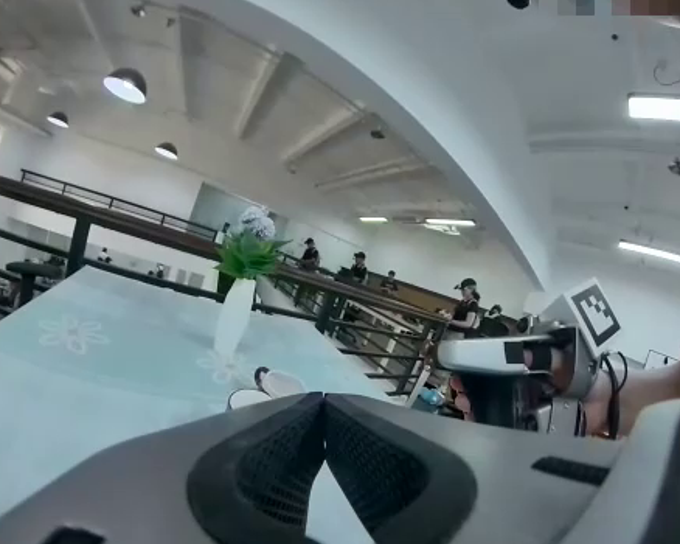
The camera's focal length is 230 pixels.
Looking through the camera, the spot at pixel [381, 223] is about 6.00m away.
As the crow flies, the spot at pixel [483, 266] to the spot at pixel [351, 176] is 3.63m.
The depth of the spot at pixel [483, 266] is 4.86m.
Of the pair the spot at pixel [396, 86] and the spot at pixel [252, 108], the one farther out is the spot at pixel [252, 108].
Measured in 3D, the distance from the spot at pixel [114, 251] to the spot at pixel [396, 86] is 5.17m.
